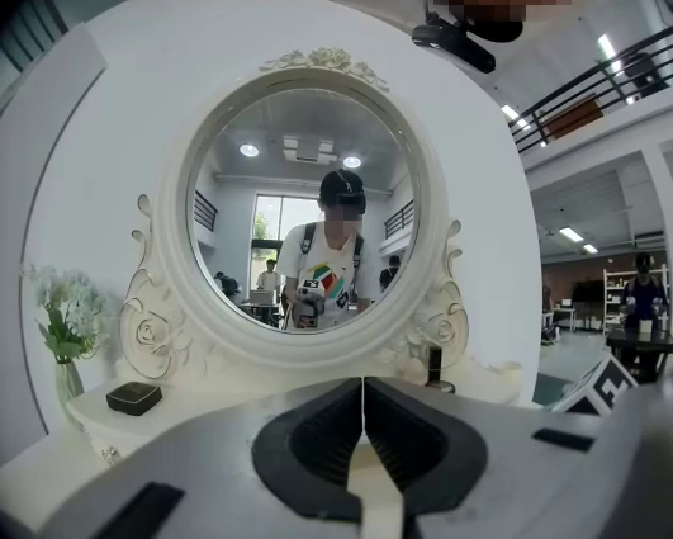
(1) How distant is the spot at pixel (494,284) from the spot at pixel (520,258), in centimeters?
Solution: Roughly 21.9 centimeters in a straight line.
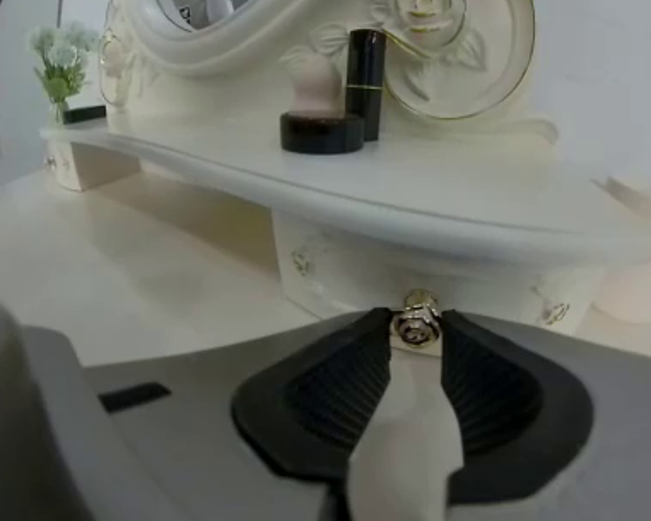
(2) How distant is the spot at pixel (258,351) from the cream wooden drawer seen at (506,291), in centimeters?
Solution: Roughly 10.3 centimeters in a straight line.
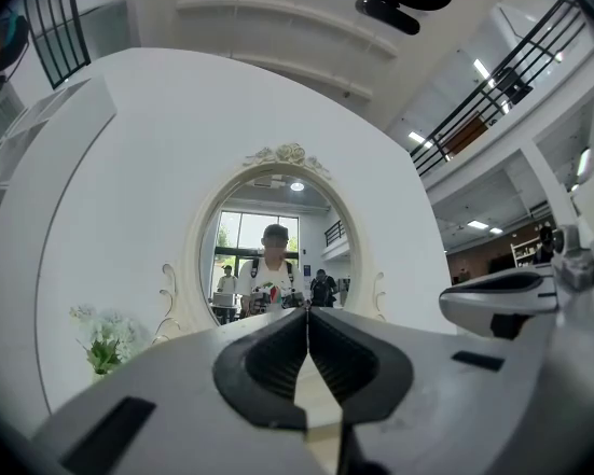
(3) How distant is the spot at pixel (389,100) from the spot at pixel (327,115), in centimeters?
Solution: Roughly 431.4 centimeters in a straight line.
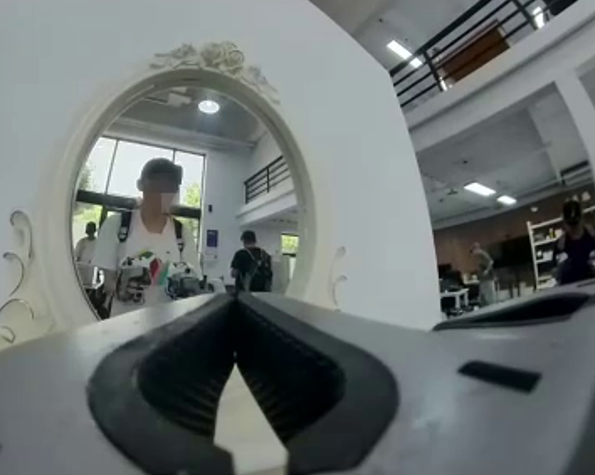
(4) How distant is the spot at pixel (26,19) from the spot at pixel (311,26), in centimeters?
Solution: Roughly 94.8 centimeters in a straight line.
